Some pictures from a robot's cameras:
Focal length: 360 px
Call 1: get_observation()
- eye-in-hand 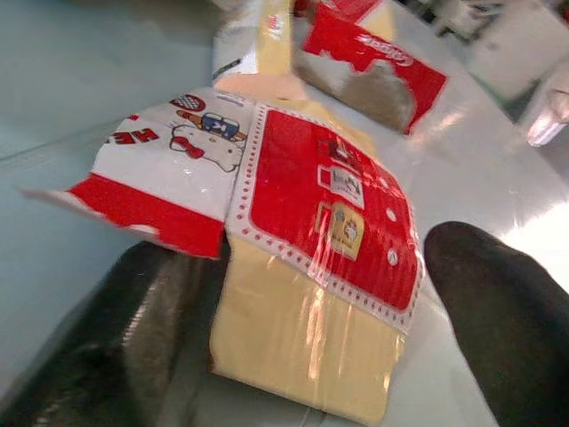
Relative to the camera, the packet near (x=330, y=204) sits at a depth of 10.1 cm.
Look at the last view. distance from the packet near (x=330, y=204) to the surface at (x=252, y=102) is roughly 5.5 cm
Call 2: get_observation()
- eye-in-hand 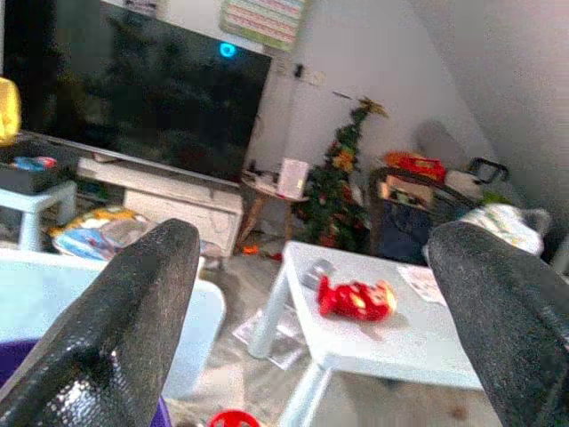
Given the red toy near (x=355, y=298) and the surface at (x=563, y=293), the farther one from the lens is the red toy near (x=355, y=298).
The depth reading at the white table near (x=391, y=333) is 81.4 cm.
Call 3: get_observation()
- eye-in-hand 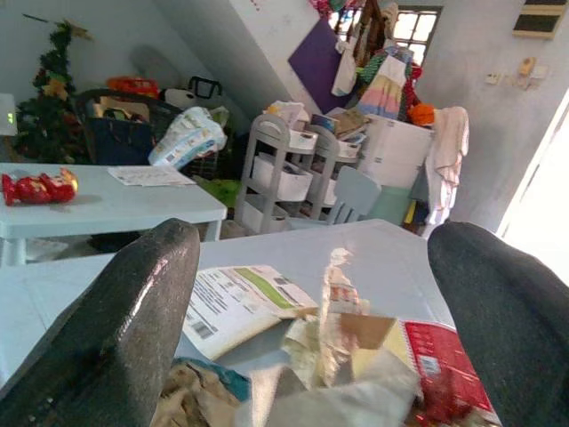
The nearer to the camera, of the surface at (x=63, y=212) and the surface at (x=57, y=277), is the surface at (x=57, y=277).
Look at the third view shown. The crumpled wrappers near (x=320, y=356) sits 27.8 cm from the camera.
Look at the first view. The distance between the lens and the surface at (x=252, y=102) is 13.3 cm.
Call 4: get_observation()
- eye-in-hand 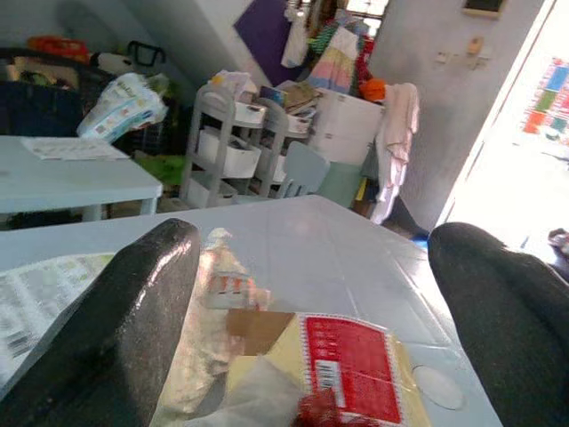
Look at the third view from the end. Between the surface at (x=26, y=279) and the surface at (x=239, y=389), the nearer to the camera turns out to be the surface at (x=26, y=279).
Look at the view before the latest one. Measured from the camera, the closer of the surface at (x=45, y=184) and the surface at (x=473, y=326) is the surface at (x=473, y=326).
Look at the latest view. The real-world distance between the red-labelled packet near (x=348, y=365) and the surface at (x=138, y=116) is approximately 150.4 cm.
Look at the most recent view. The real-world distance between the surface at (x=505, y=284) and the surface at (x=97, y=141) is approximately 155.3 cm.
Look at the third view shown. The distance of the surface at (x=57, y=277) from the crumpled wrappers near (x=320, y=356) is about 23.5 cm.
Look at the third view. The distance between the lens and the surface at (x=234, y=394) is 23.9 cm.
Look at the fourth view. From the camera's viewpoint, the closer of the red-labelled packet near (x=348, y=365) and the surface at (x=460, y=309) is the surface at (x=460, y=309).
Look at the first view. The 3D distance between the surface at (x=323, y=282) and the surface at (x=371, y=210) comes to 2.6 cm.
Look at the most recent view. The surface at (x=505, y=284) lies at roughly 7.1 cm from the camera.
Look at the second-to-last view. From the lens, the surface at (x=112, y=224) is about 100.8 cm away.
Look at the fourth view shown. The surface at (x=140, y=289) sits 6.6 cm from the camera.
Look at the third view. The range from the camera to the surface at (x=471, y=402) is 26.5 cm.
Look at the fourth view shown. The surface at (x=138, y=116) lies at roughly 151.3 cm from the camera.
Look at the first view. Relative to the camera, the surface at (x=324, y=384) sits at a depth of 8.5 cm.
